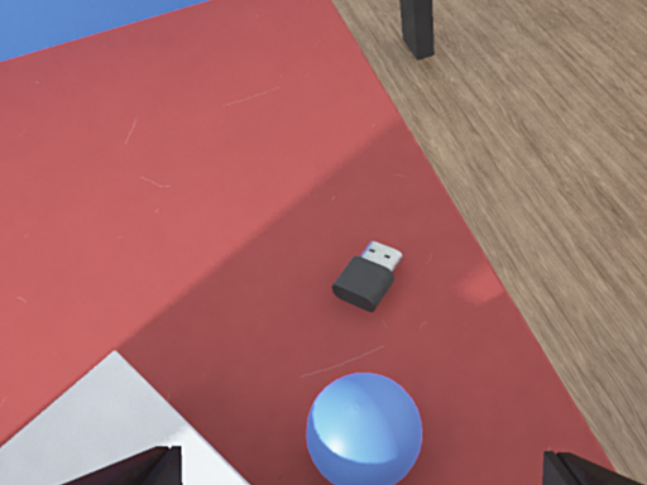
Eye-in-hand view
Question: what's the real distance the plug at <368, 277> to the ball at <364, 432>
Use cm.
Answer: 8.5 cm.

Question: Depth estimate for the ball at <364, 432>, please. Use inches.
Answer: 7.2 in.

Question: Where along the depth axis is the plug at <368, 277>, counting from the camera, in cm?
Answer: 25.4 cm.

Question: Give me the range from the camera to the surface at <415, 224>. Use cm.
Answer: 28.3 cm.

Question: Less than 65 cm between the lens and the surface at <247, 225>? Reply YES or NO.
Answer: YES.

